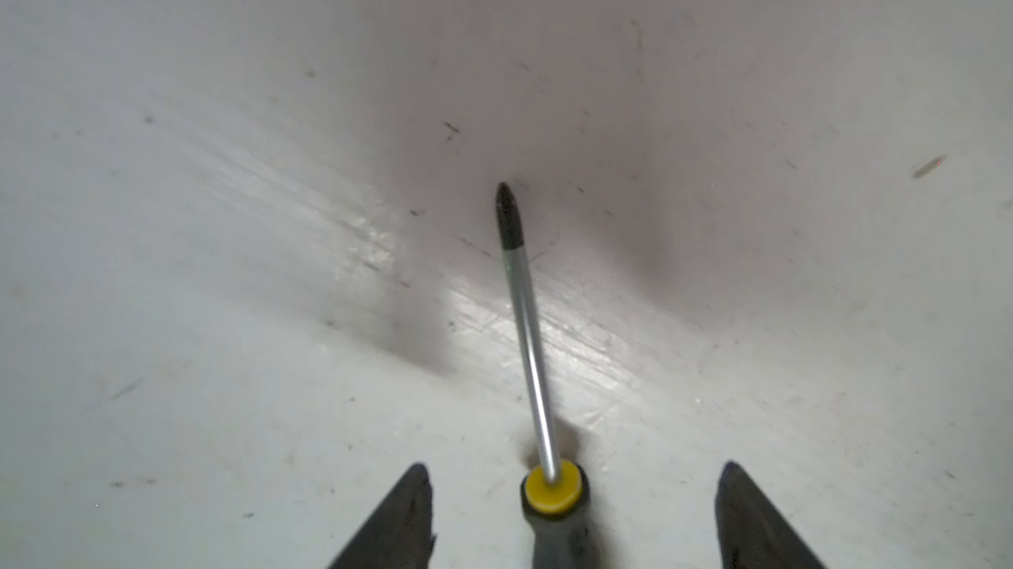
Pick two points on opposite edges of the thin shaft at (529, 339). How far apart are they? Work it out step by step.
True span ≈ 7.4 cm
Endpoints: (502, 183), (555, 483)
Span in the image = √((555 − 502)² + (483 − 183)²) = 305 px
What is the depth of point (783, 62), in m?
0.10
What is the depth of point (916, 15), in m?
0.10
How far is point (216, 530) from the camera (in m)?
0.12
